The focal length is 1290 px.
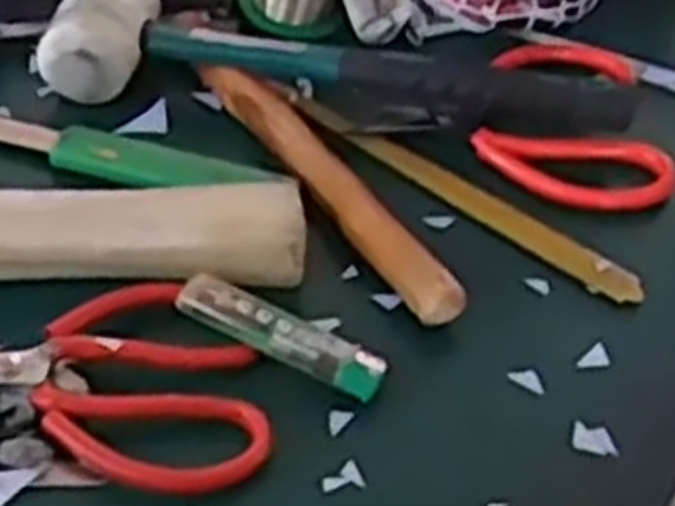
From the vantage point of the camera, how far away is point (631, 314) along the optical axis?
0.563 meters

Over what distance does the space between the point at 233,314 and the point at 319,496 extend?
0.262ft

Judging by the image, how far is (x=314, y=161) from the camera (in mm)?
590

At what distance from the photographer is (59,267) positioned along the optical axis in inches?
20.63

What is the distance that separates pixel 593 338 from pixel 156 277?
183 millimetres

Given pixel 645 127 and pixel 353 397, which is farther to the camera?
pixel 645 127

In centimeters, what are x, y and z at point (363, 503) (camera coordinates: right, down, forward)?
(0.9, 9.0, 47.1)

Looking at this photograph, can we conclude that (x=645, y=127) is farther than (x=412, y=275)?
Yes

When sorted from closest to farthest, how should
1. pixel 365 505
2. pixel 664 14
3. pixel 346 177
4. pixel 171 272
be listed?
pixel 365 505 → pixel 171 272 → pixel 346 177 → pixel 664 14

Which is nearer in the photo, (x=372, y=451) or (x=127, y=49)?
(x=372, y=451)

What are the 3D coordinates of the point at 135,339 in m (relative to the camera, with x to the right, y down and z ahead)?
(-0.079, 0.034, 0.502)

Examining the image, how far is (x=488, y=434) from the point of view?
50.0 cm

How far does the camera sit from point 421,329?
542mm

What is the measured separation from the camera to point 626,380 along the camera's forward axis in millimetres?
536

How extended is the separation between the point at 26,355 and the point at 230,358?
0.257ft

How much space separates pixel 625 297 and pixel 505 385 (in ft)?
0.246

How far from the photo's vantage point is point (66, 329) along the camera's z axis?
499 millimetres

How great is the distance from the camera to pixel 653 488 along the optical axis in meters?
0.493

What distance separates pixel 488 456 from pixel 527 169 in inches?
6.78

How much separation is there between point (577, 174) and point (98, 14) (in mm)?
244

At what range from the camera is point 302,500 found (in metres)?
0.473

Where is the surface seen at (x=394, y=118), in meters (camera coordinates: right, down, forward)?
(0.028, -0.067, 0.645)

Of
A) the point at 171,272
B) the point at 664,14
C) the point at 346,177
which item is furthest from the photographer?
the point at 664,14
